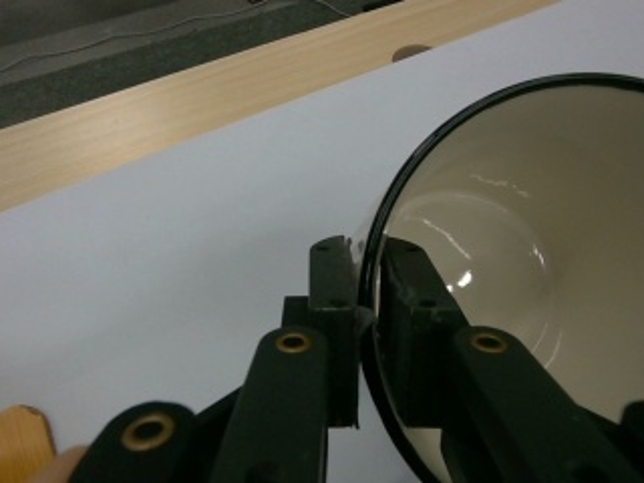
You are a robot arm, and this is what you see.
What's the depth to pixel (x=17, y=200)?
278 mm.
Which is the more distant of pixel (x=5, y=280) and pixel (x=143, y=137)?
Pixel (x=143, y=137).
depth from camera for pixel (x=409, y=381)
75 mm.
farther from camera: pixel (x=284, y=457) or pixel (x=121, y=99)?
Pixel (x=121, y=99).
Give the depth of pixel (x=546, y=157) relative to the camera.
133 mm.
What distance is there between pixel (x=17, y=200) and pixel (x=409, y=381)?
296 mm.
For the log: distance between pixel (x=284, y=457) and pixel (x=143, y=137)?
304 mm.
